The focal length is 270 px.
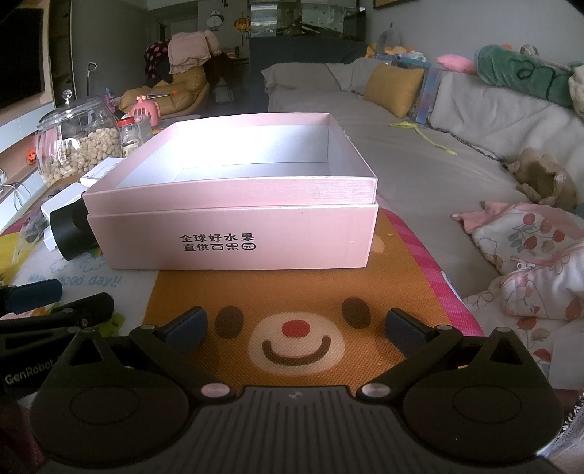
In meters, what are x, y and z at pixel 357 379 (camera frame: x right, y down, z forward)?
(0.031, 0.068, 0.128)

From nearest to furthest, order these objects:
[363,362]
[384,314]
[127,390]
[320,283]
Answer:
[127,390] → [363,362] → [384,314] → [320,283]

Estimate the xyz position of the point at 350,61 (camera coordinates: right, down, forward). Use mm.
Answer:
(435, -1546, 1872)

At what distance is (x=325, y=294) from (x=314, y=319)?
2.2cm

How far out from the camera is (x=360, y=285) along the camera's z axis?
0.595 feet

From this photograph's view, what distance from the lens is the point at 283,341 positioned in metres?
0.147

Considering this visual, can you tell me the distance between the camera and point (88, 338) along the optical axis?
65mm

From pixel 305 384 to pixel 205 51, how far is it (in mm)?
2673

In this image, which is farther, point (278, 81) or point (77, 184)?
point (278, 81)

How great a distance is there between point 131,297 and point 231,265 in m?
0.078

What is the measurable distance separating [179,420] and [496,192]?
25.24 inches

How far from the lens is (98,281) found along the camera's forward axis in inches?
6.96

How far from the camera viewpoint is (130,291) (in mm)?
171

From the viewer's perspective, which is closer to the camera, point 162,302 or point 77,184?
point 162,302

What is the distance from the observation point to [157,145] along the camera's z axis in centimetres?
25.2

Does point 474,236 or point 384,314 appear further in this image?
point 474,236

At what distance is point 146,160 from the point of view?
23.3cm

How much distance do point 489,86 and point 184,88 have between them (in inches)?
81.22

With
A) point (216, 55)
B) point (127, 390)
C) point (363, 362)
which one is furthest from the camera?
point (216, 55)

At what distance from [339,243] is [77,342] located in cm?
15.8

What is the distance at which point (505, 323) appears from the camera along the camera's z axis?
222mm

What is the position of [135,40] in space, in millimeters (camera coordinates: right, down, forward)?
(-2448, -3118, 2655)

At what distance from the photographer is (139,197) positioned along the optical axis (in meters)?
0.153
